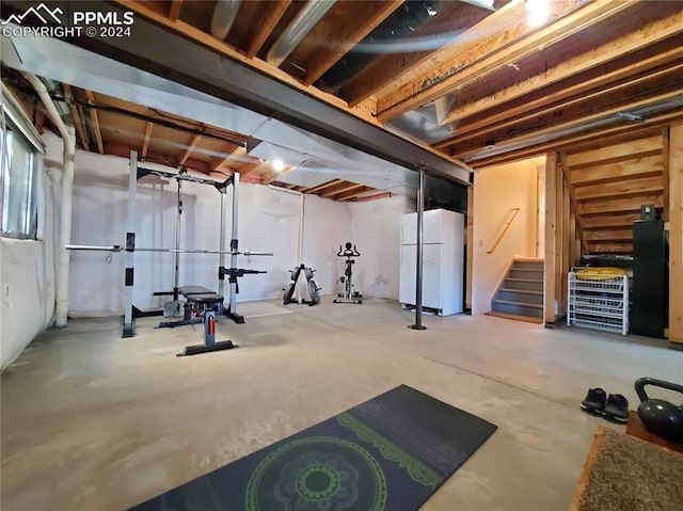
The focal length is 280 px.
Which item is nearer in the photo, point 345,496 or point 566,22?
point 345,496

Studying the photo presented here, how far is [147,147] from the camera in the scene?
175 inches

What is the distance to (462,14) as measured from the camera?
6.51ft

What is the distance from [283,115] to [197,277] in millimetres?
3773

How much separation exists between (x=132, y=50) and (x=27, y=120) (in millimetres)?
1922

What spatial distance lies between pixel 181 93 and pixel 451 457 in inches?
124

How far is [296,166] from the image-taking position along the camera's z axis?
436 centimetres

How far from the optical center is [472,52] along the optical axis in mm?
2377

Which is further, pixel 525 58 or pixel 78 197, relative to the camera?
pixel 78 197

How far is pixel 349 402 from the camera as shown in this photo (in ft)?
5.96

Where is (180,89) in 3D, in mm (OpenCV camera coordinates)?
(-1319, -1368, 2281)

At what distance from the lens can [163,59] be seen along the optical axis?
191 cm

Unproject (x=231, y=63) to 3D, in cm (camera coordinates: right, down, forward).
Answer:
(-88, -152, 220)

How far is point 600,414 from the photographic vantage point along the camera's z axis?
1.73 metres

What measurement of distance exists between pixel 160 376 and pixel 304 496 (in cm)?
167

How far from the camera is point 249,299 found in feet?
19.1

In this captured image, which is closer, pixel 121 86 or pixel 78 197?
pixel 121 86

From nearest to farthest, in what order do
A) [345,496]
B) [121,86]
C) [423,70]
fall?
[345,496]
[121,86]
[423,70]

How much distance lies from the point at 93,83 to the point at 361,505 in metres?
3.27

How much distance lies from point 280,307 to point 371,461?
160 inches

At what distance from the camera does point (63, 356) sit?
2494 millimetres

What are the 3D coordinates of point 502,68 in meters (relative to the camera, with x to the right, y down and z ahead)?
(1.48, -1.72, 2.56)

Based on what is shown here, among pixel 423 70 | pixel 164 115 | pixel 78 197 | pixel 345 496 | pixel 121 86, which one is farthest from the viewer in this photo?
pixel 78 197
